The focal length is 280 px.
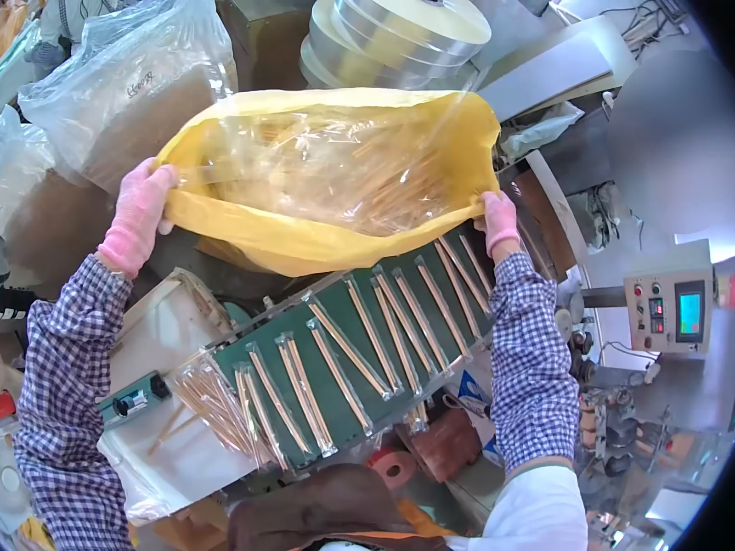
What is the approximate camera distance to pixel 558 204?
0.561 m

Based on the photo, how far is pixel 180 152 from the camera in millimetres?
239

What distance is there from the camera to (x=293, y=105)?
28.8 centimetres

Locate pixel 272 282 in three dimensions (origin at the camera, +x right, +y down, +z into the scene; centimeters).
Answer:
(-41.0, 3.1, 118.4)

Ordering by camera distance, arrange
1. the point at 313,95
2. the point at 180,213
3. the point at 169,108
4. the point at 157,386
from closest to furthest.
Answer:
the point at 180,213
the point at 313,95
the point at 169,108
the point at 157,386

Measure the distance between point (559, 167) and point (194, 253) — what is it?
196.4 cm

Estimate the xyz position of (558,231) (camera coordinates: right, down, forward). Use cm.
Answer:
(47.8, -10.5, 58.2)

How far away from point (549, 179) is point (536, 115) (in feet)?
4.321

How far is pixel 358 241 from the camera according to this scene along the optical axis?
0.328m

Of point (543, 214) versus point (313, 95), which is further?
point (543, 214)

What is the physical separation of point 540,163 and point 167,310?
99.5cm

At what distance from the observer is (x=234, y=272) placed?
3.685 feet

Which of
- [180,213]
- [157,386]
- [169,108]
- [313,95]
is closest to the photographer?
[180,213]

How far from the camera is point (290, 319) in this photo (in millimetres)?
526

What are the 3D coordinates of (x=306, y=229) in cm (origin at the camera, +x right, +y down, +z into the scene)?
(-6.2, -4.7, 28.0)

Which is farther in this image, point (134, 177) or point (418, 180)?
point (418, 180)

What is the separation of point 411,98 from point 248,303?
89.0 centimetres

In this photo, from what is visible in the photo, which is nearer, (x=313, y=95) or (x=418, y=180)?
(x=313, y=95)

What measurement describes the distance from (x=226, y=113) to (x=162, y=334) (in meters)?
0.583

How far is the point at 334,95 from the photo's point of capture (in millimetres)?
329

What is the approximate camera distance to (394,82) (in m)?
0.677

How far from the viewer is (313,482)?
56.6cm

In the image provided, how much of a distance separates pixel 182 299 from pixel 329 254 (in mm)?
502
